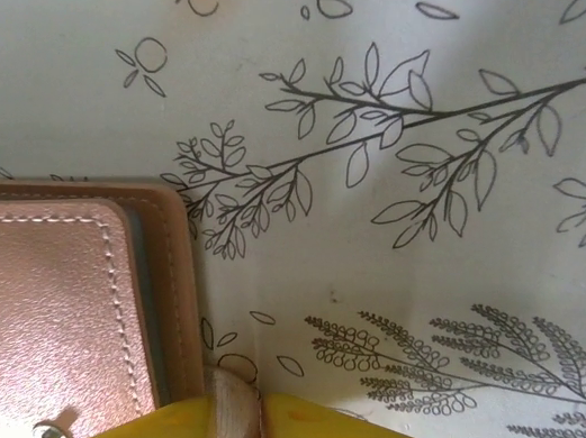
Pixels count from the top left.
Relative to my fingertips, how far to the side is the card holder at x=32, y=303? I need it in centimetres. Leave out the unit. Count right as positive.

-3.8

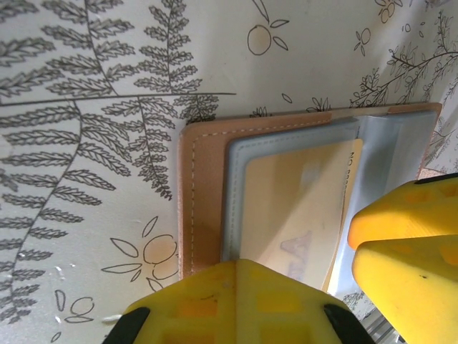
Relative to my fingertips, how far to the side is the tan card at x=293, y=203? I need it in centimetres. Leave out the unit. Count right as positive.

+2.1

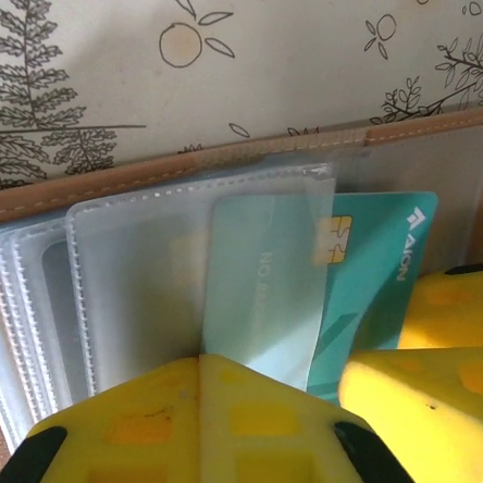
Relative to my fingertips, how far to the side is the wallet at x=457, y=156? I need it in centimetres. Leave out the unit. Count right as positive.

+7.2

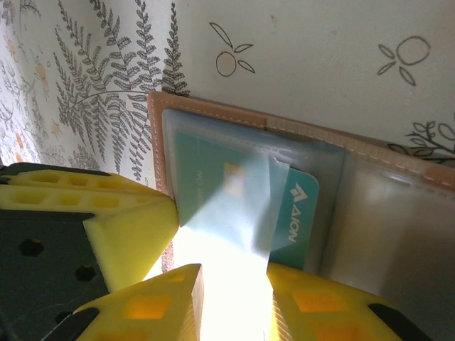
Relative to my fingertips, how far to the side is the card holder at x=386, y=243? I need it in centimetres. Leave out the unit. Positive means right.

+4.0

